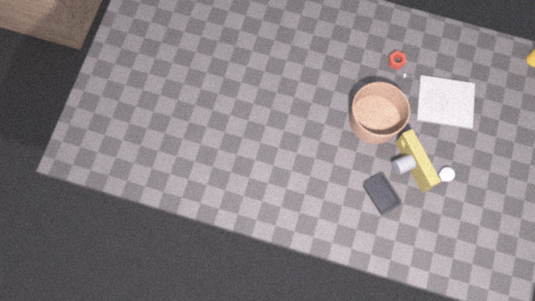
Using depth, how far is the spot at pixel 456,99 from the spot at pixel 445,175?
About 0.175 m
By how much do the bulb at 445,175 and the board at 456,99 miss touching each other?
About 0.095 m
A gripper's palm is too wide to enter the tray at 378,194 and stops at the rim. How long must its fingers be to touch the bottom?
About 0.008 m
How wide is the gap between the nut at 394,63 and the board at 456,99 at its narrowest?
About 0.041 m
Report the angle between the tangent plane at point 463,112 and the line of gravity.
About 90 deg
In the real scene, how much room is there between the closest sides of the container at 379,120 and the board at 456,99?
About 0.033 m
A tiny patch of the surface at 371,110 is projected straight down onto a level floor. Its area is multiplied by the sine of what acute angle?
About 90 deg
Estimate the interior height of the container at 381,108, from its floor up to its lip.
About 0.058 m
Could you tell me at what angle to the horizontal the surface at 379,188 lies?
About 0 deg
